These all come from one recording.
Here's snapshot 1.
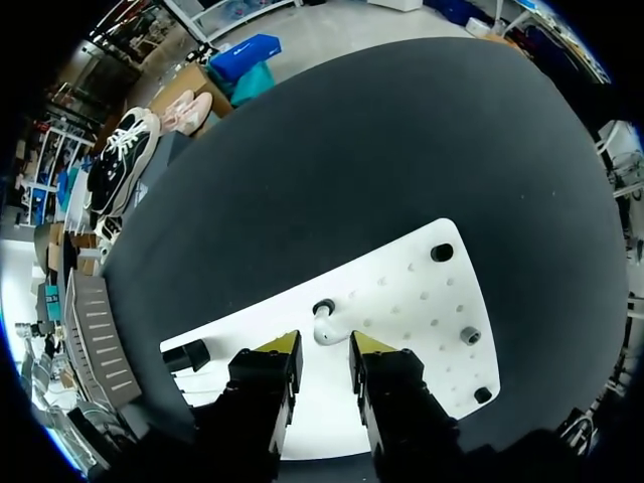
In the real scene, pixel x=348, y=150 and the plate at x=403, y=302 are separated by 113 millimetres, point to point.
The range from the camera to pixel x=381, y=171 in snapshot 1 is 139 millimetres.
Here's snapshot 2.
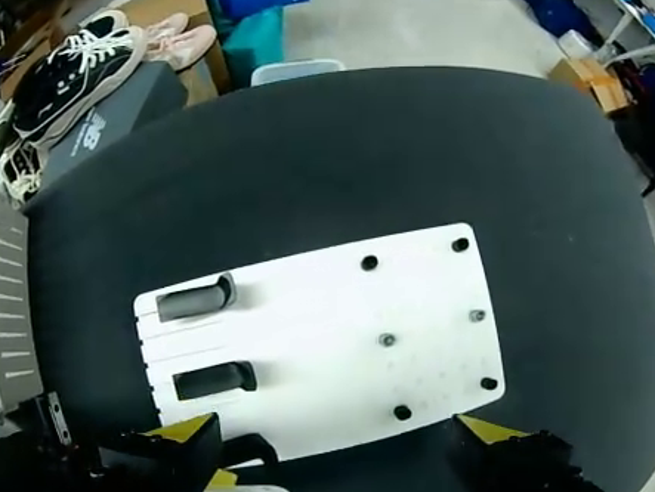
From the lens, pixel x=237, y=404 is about 213 millimetres away.
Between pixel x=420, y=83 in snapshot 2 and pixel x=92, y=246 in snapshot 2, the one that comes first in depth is pixel x=92, y=246 in snapshot 2.
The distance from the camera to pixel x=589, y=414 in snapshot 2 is 222 millimetres.
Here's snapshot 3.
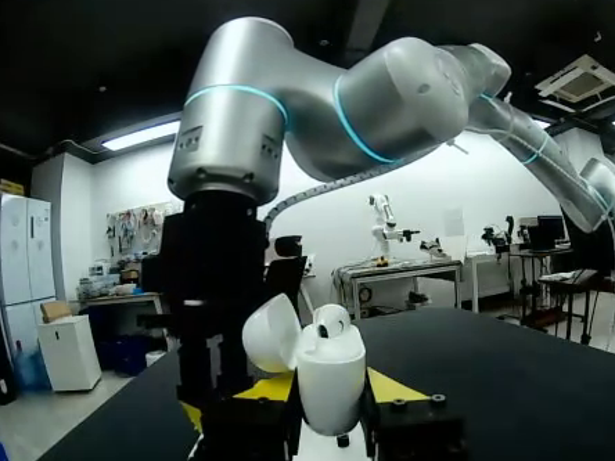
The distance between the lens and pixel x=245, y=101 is 209 millimetres.
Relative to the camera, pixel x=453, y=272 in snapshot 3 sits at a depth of 2310 millimetres.
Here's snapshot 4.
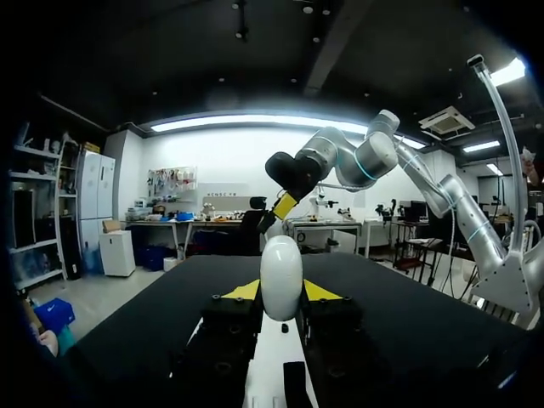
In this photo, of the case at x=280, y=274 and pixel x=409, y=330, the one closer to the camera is the case at x=280, y=274.
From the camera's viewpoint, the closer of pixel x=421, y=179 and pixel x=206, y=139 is pixel x=421, y=179.
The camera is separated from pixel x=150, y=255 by 2124 millimetres.
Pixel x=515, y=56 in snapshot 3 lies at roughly 2541 millimetres from the camera.
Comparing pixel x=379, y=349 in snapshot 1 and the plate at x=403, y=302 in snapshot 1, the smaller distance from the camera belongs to pixel x=379, y=349 in snapshot 1.
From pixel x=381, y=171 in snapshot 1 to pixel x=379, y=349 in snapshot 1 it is 115 millimetres.
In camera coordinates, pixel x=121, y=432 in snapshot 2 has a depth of 206 millimetres.
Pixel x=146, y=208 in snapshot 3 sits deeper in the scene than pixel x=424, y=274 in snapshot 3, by 680 millimetres.
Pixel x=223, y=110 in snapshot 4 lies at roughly 2640 millimetres from the camera.
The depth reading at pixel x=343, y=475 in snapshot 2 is 207 millimetres.
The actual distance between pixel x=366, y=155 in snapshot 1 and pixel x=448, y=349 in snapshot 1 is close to 149 millimetres.
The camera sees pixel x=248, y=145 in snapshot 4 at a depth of 3104 millimetres.
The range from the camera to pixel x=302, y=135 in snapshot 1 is 152 millimetres.
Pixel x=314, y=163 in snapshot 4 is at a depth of 396 millimetres.
